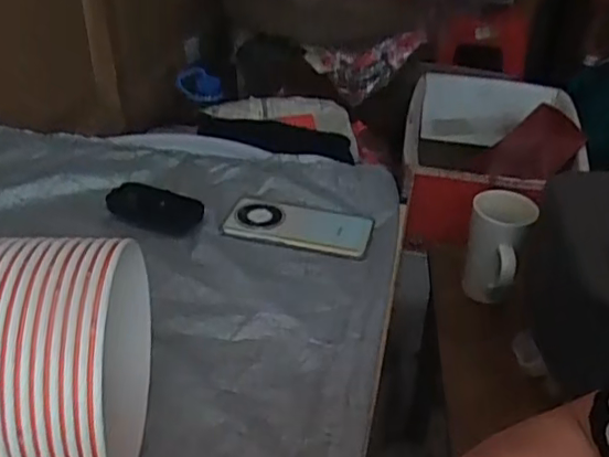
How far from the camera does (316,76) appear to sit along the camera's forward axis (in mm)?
1499

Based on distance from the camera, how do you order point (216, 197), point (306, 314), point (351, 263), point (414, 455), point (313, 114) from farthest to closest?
point (313, 114)
point (414, 455)
point (216, 197)
point (351, 263)
point (306, 314)

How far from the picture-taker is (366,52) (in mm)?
1616

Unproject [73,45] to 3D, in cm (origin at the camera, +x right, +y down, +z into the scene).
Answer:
(-43.2, -34.1, 117.3)

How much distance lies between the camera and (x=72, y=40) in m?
1.173

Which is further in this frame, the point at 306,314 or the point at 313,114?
the point at 313,114

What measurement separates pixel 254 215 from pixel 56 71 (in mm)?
745

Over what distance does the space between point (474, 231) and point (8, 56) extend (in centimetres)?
95.4

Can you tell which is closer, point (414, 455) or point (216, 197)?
point (216, 197)

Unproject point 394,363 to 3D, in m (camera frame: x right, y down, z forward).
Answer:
(0.181, 0.272, 1.261)

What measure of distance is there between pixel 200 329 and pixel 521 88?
1684 mm

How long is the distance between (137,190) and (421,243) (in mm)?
786

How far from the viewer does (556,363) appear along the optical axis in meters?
0.772

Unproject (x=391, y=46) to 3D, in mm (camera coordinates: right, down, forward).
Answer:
(240, -504, 1741)

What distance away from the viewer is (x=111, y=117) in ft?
4.232

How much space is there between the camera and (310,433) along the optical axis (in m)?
0.485

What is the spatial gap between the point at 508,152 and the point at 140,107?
33.77 inches

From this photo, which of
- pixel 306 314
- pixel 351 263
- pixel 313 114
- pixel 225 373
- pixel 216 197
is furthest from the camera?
pixel 313 114

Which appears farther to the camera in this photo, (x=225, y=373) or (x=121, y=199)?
(x=121, y=199)

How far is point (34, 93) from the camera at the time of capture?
1.292 metres

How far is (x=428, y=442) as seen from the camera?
3.941 ft

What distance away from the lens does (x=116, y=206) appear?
70.2 cm

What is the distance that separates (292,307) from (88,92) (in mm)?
855
